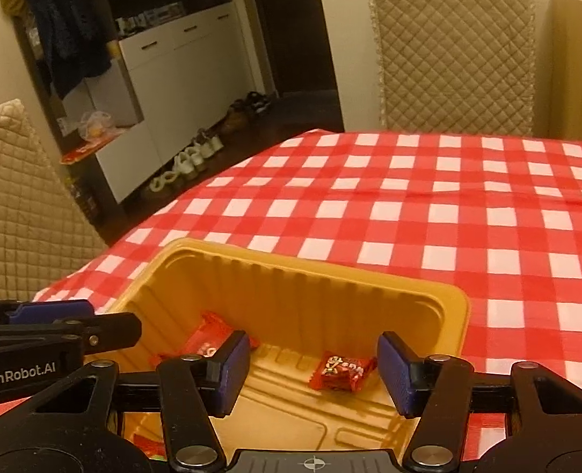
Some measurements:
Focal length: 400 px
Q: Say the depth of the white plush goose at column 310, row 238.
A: I can't spot any white plush goose.
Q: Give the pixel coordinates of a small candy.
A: column 342, row 371
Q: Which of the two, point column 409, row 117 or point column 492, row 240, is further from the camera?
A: I'd go with point column 409, row 117.
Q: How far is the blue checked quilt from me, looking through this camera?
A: I don't see the blue checked quilt anywhere in the frame.
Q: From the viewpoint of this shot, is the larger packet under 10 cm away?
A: No.
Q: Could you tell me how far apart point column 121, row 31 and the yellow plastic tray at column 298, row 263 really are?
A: 231.8 cm or so.
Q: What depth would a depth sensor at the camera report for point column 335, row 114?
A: Approximately 262.3 cm.
